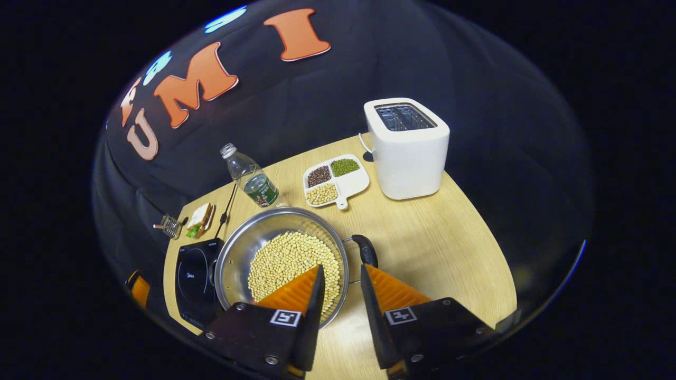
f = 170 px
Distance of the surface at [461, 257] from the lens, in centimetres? About 19.5 centimetres
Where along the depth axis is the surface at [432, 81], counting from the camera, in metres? About 0.423 metres
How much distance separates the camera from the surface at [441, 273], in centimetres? About 19.3 centimetres
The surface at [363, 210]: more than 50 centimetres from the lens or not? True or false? False
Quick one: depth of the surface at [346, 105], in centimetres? About 51.0 centimetres
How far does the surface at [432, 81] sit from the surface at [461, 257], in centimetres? About 65.3 centimetres
